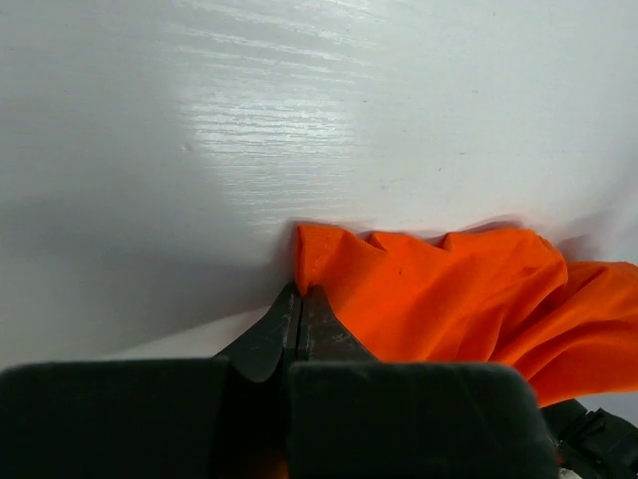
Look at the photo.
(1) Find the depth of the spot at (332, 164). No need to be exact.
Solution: About 12 cm.
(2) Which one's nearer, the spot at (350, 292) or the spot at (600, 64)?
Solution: The spot at (350, 292).
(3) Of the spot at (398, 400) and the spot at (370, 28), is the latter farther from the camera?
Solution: Yes.
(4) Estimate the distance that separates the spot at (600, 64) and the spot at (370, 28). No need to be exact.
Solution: About 13 cm.
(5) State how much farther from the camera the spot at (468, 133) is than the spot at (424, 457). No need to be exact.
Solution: About 12 cm.
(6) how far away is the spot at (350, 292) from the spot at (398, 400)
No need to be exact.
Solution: About 11 cm.
